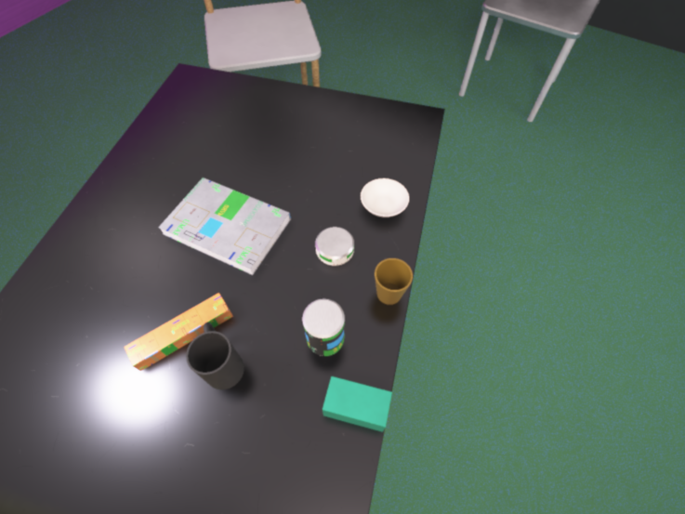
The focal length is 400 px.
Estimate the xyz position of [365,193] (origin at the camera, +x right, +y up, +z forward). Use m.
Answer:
(0.056, 0.153, 0.964)

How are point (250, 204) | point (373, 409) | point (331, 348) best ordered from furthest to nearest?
point (250, 204) → point (331, 348) → point (373, 409)

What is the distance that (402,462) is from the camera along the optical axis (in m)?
1.24

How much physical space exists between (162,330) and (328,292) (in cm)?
33.3

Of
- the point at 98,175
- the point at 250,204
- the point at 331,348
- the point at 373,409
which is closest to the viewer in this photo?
the point at 373,409

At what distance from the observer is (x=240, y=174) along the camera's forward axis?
1.02 meters

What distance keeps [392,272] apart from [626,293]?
4.049ft

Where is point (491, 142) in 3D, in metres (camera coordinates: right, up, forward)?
(0.734, 0.565, 1.966)

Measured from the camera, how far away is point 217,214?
3.025 feet

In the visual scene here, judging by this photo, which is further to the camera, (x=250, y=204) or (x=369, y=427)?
(x=250, y=204)

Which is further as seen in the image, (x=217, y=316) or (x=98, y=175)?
(x=98, y=175)

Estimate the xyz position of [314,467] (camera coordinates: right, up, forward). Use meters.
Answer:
(-0.047, -0.358, 0.680)

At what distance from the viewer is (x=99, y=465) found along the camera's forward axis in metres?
0.68

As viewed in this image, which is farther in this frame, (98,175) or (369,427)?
(98,175)

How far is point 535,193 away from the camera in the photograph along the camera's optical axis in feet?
5.90

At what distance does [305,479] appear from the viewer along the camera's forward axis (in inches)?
26.44

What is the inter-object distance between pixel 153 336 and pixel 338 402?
0.38 m

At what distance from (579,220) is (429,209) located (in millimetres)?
645

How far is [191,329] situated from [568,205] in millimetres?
1670

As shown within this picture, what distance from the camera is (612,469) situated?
48.53 inches

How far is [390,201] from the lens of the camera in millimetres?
973

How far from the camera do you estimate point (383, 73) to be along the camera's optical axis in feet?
7.36

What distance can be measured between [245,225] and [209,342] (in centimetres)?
29.2
